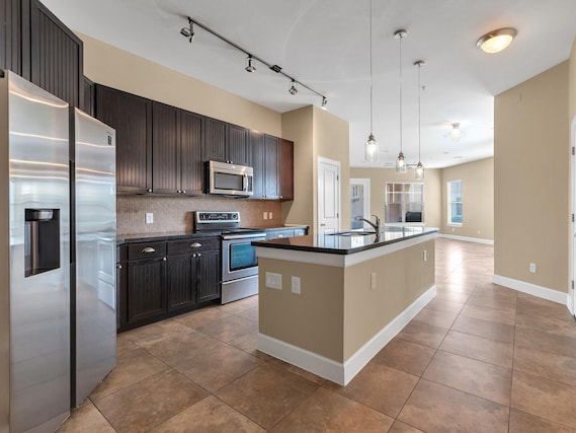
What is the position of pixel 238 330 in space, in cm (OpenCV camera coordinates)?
(-48, 112, 292)

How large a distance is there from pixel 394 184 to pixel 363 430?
11246mm

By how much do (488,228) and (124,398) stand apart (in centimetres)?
1085

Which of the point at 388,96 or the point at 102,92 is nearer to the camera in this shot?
the point at 102,92

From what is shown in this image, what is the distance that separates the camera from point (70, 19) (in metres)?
2.77

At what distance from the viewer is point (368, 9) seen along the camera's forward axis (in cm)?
255

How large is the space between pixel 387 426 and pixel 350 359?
48 centimetres

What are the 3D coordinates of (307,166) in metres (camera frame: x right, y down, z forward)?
(0.33, -0.84, 4.98)

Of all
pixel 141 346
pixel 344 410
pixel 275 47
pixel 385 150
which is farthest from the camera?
pixel 385 150

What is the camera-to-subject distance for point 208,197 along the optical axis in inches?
167

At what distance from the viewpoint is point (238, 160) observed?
4.31m

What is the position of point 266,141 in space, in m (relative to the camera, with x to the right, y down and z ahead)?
(-0.34, -1.21, 4.76)

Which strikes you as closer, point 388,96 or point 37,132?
point 37,132

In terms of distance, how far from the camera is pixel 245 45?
316 centimetres

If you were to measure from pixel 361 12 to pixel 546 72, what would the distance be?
2.82 m

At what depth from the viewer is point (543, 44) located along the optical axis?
9.99 ft

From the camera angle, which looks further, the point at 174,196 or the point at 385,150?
the point at 385,150

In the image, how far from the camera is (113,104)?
3.05 meters

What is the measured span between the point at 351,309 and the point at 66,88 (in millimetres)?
2479

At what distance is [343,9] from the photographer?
2.55 m

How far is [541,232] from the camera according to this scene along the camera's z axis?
12.3 feet

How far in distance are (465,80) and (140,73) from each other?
4.17m

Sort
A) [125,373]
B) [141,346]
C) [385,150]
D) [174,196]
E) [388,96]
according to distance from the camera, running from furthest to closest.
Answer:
1. [385,150]
2. [388,96]
3. [174,196]
4. [141,346]
5. [125,373]
